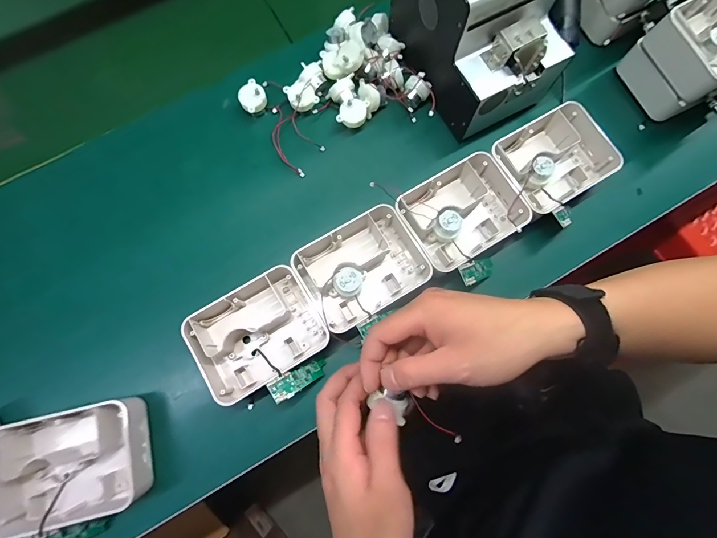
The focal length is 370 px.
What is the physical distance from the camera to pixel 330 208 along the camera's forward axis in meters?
0.448

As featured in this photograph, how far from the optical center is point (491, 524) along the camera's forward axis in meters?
0.351

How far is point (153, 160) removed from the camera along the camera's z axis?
0.441m

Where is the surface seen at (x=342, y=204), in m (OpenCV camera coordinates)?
(-0.019, -0.079, 0.447)

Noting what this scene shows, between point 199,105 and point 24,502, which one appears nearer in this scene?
point 24,502

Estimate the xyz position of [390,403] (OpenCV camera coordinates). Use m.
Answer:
(0.025, 0.106, 0.290)

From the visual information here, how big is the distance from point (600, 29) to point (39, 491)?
0.825 meters

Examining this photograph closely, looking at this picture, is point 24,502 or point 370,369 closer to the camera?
point 370,369

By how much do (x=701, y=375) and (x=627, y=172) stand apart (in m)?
0.282

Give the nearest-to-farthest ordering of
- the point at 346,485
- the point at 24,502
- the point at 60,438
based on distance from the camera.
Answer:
the point at 346,485
the point at 24,502
the point at 60,438

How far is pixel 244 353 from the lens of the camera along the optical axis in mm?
400

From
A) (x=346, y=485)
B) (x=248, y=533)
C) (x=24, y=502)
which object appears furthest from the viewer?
(x=248, y=533)

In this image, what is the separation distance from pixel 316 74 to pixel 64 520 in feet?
1.734

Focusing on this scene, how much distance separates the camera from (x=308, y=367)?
385 millimetres

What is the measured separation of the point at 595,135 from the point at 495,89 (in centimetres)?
13.2

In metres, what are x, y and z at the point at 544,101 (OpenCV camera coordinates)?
(0.244, -0.221, 0.483)

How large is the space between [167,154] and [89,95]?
221 mm

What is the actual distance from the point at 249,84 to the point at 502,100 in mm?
296

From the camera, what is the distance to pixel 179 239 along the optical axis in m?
0.435

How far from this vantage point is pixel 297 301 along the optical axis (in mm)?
413

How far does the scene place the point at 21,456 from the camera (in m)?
0.355

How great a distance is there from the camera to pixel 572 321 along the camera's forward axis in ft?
0.808

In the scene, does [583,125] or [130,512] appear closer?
[130,512]
